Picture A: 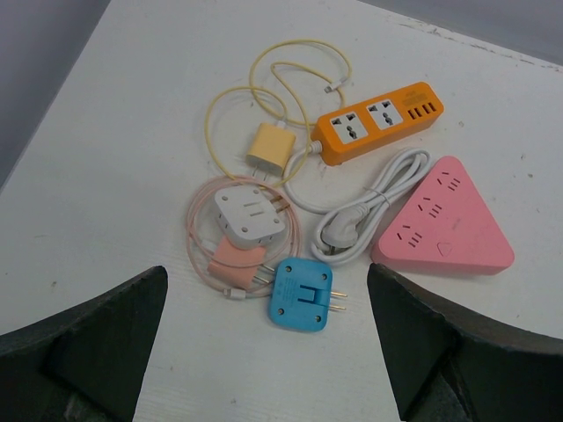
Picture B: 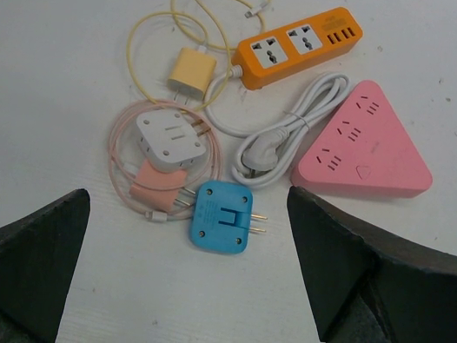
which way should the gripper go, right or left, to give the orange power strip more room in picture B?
Left

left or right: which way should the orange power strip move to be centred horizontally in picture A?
Left

